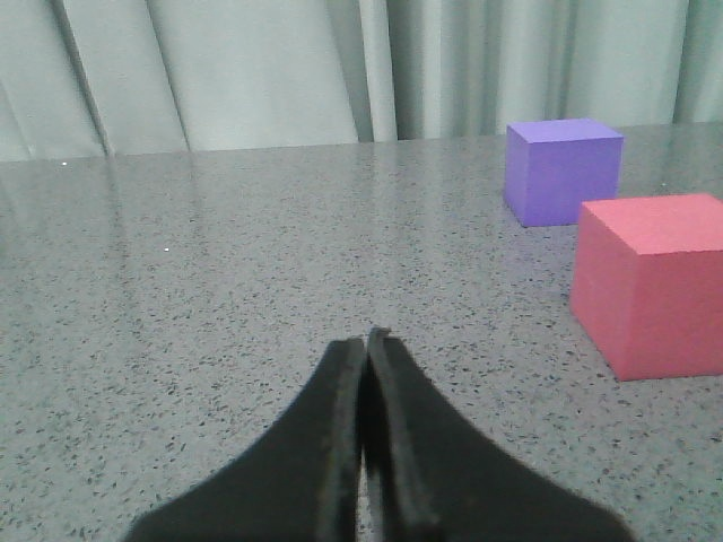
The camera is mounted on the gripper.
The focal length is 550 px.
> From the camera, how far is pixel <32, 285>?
Around 13.8 inches.
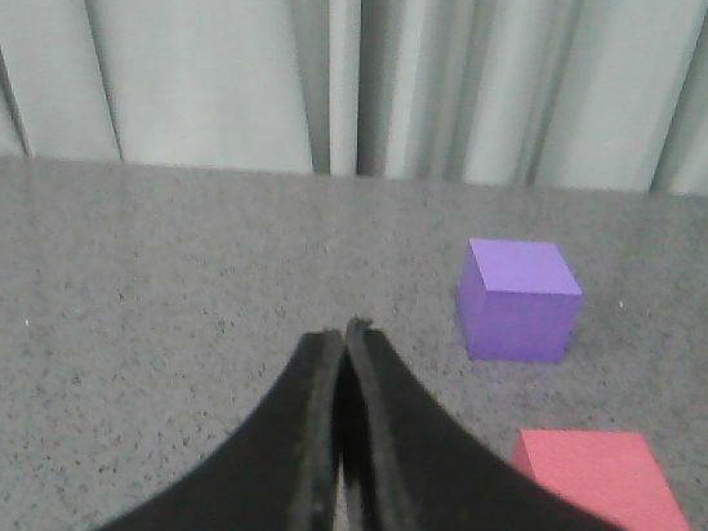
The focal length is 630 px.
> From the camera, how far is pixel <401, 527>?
Around 2.5 inches.
